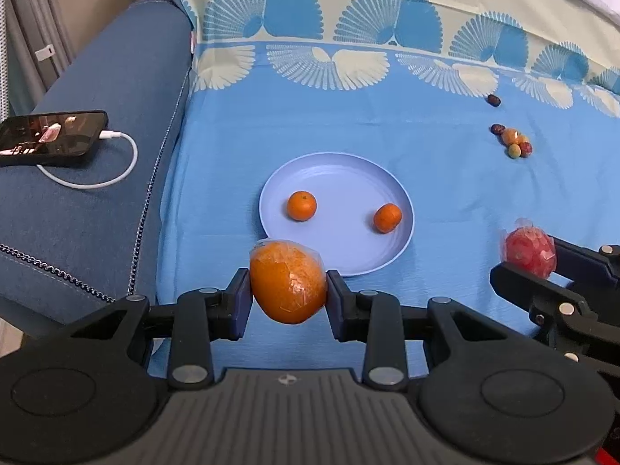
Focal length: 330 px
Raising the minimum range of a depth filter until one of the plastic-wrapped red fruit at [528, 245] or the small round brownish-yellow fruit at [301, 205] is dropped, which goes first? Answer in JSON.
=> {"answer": "the plastic-wrapped red fruit"}
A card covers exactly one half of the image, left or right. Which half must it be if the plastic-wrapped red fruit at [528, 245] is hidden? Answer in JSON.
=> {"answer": "right"}
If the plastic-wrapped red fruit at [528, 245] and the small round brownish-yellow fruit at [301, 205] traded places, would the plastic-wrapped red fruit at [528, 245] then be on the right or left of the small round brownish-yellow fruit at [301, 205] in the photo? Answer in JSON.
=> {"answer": "left"}
